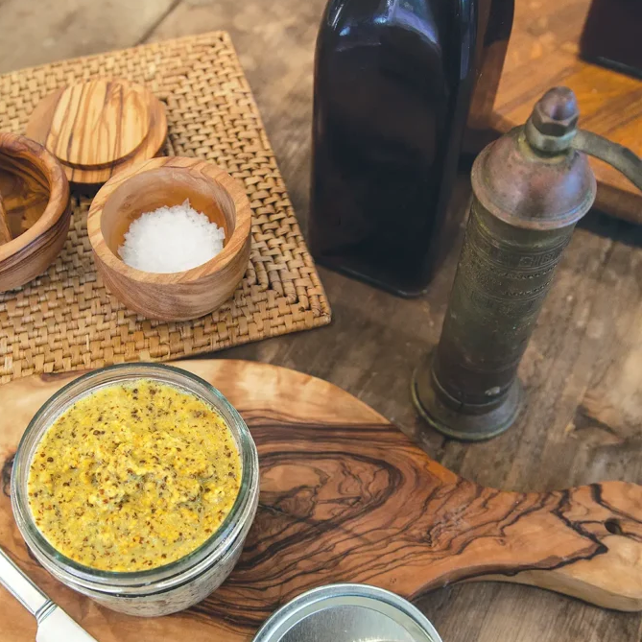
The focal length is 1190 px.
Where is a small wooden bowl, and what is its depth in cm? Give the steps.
Position in the image: (157, 196)
Opposite edges: (168, 156), (175, 320)
Apparent span = √((175 - 168)² + (320 - 156)²) = 164 px
Actual span ≈ 7.1 cm
Distance = focal length × actual span / apparent span = 1190 × 7.1 / 164 = 51.5 cm
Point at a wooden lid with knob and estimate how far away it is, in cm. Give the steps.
Position in the image: (100, 127)
Opposite edges: (27, 133), (165, 122)
Apparent span = √((165 - 27)² + (133 - 122)²) = 138 px
Actual span ≈ 6.6 cm
Distance = focal length × actual span / apparent span = 1190 × 6.6 / 138 = 56.9 cm
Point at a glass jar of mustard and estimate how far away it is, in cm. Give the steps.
Position in the image: (137, 487)
Opposite edges: (95, 371), (179, 610)
Apparent span = √((179 - 95)² + (610 - 371)²) = 253 px
Actual span ≈ 9.2 cm
Distance = focal length × actual span / apparent span = 1190 × 9.2 / 253 = 43.3 cm
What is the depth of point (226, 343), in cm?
53.9
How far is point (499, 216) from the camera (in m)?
0.412
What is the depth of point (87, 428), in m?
0.453
